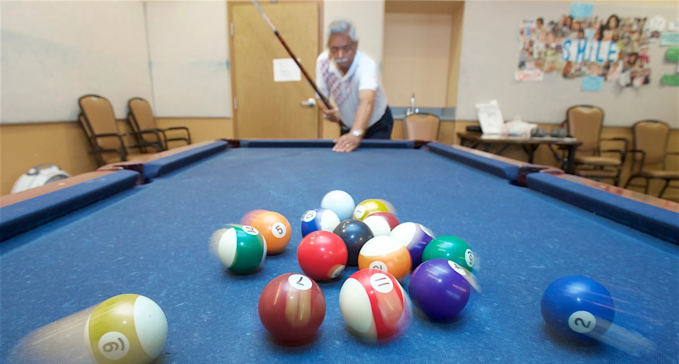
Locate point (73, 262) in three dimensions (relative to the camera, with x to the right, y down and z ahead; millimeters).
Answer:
(-567, 172, 729)

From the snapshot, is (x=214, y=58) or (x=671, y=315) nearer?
(x=671, y=315)

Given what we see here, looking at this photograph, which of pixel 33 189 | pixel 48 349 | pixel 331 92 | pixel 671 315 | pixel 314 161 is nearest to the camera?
pixel 48 349

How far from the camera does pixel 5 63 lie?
2574 mm

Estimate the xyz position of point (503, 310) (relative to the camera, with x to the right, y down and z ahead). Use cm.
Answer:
(28, 22, 58)

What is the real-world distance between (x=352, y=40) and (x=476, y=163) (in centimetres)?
138

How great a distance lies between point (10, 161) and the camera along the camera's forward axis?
8.59ft

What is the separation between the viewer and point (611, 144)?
172 inches

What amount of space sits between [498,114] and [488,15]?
1.19 metres

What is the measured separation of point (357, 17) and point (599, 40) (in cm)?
294

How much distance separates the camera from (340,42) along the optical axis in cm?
252

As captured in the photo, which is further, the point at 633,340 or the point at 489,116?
the point at 489,116

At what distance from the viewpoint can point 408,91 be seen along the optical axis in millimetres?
4723

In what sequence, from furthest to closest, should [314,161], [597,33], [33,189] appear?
1. [597,33]
2. [314,161]
3. [33,189]

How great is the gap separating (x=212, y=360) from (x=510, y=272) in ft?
1.93

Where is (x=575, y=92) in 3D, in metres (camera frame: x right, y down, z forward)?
(2.95, -1.11, 4.27)

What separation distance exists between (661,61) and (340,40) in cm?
430

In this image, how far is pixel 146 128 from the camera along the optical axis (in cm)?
414

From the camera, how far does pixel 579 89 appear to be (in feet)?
14.0

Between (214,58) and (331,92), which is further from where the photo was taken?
(214,58)

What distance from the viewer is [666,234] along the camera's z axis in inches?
33.7

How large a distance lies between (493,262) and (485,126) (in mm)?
3819

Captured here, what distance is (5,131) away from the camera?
258cm
